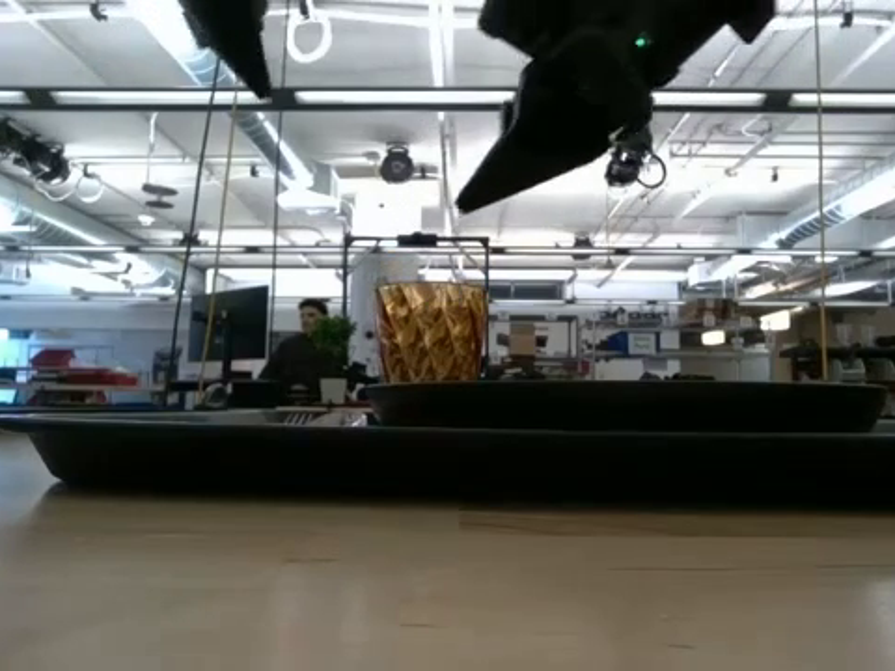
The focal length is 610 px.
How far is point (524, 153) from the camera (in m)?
0.351
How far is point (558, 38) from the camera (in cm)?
28.0
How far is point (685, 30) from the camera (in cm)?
34.8
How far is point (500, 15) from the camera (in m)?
0.358
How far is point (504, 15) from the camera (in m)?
0.356
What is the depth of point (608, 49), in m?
0.280
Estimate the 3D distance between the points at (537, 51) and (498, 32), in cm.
2.8
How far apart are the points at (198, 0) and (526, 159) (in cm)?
23.6
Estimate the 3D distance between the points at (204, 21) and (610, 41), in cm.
26.8
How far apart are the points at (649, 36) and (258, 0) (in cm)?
26.8
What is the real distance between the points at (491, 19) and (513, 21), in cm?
2.0
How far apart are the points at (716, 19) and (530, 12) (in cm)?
11.1
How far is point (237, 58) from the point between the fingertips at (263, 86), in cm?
2.3
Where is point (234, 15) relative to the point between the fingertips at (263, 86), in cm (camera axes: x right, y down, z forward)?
-1.3, -3.8, -2.1
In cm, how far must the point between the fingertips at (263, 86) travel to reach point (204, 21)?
5.1
